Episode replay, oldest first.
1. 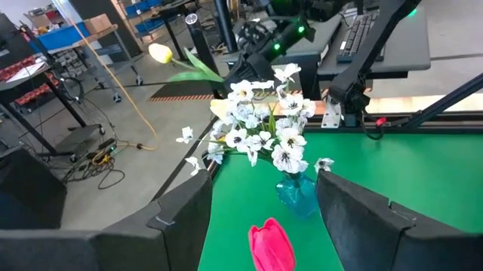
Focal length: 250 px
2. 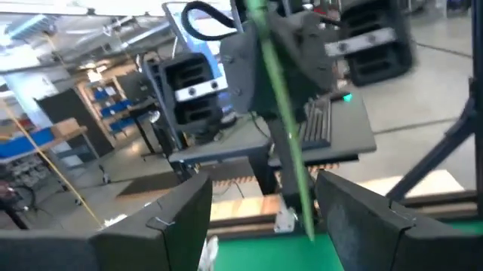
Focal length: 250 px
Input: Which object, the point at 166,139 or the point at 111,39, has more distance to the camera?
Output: point at 111,39
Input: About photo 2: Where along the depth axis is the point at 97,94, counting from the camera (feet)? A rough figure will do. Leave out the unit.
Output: 17
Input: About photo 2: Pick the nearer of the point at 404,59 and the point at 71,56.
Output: point at 404,59
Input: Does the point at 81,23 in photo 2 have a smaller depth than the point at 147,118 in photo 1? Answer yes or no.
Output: No.
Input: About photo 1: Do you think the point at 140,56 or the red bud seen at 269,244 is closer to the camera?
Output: red bud seen at 269,244
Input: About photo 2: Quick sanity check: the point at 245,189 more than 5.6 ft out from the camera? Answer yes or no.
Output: Yes.
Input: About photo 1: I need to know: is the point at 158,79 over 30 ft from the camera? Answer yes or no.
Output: No.
